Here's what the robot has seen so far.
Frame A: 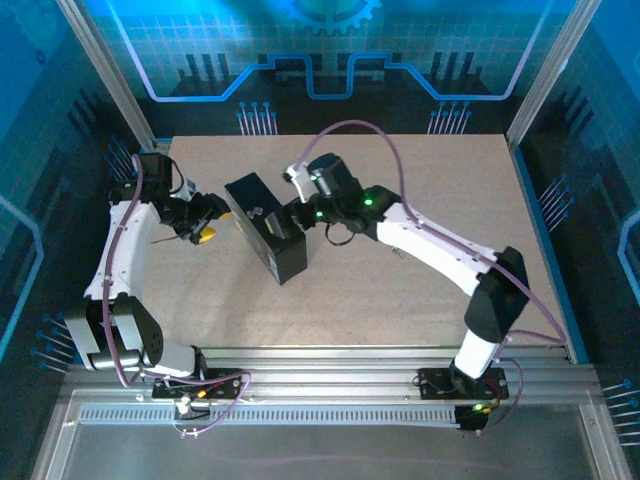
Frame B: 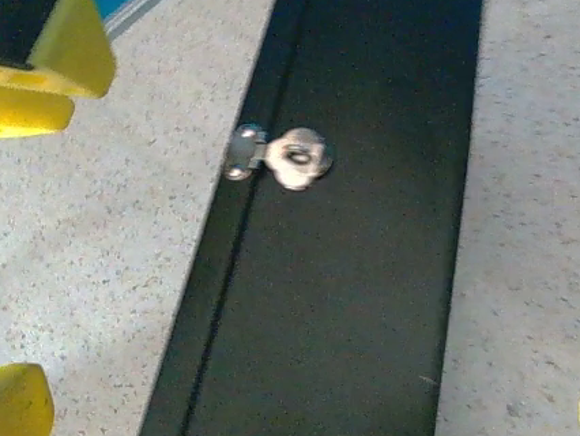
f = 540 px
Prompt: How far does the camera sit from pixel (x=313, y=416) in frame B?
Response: 15.4 cm

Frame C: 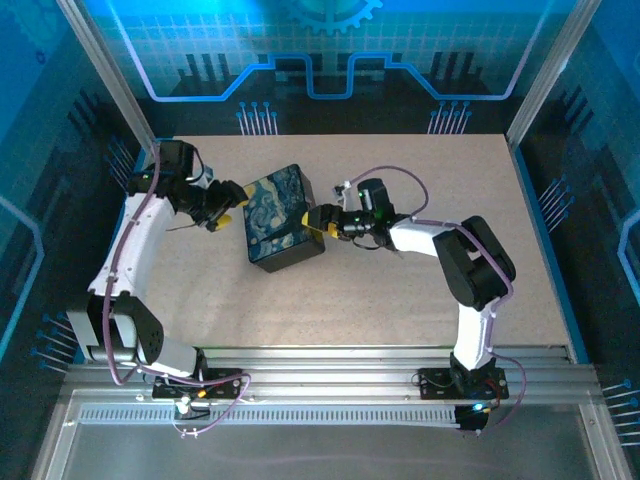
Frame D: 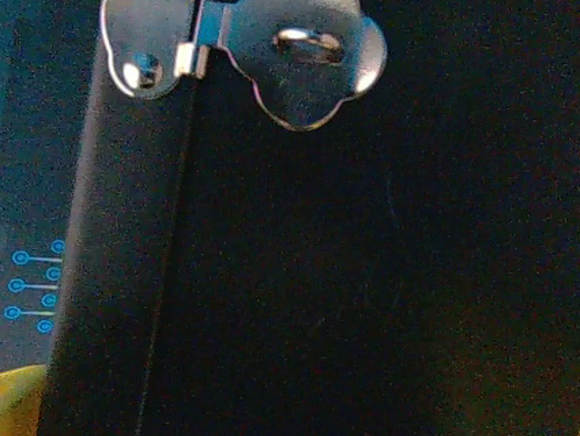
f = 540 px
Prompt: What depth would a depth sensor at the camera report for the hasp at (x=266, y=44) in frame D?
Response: 7.2 cm

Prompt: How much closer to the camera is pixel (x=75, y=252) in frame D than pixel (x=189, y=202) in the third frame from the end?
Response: 33.4 cm

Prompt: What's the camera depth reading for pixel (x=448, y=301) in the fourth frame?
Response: 8.1 cm

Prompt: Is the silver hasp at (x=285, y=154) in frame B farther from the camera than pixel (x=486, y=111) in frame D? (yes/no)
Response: yes

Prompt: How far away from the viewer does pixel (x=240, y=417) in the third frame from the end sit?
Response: 15.9 cm

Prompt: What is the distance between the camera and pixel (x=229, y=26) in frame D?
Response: 7.2 cm

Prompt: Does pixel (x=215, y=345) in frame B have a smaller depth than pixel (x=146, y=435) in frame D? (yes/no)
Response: no

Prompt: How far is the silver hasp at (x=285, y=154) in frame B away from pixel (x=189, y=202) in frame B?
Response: 23.6 cm

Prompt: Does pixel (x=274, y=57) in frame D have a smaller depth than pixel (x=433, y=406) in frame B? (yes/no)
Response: yes

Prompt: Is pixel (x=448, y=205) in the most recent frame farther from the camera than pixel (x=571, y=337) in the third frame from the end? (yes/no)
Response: no

